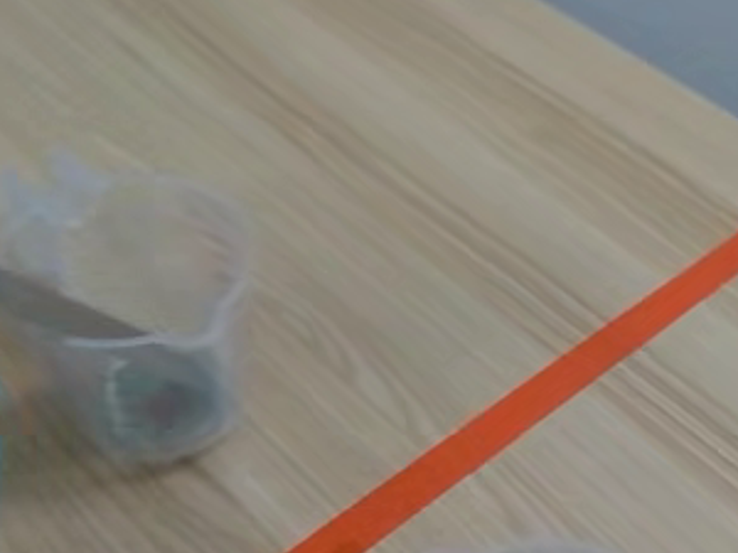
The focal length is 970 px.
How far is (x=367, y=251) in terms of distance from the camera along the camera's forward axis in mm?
504

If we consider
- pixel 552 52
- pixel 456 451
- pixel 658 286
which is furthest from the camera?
pixel 552 52

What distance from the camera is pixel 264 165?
1.804 ft

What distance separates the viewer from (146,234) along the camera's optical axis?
41.4cm

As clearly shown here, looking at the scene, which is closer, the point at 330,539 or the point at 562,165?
the point at 330,539

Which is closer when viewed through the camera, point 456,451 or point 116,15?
point 456,451

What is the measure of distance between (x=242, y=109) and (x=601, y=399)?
0.279 m

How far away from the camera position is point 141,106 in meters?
0.585

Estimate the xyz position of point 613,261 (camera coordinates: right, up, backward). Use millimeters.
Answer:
(129, 8, -502)

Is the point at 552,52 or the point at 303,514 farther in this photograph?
the point at 552,52

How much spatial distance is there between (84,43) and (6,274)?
0.983ft

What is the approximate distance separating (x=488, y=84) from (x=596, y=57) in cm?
8.2

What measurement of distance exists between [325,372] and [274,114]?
197 millimetres

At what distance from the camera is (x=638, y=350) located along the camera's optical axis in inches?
18.04

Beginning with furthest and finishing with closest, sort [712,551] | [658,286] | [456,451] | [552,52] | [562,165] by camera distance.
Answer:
1. [552,52]
2. [562,165]
3. [658,286]
4. [456,451]
5. [712,551]

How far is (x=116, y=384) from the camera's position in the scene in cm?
36.6

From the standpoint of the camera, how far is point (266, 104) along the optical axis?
59.0cm

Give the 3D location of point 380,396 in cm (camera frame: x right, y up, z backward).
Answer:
(0.6, -5.5, -43.6)

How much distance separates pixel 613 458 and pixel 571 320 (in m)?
0.083

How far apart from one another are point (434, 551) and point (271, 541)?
0.065m

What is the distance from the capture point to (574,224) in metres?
0.522

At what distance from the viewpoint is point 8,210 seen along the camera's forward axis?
20.58 inches

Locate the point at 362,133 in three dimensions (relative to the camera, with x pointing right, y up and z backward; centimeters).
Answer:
(-0.2, 8.1, -57.2)
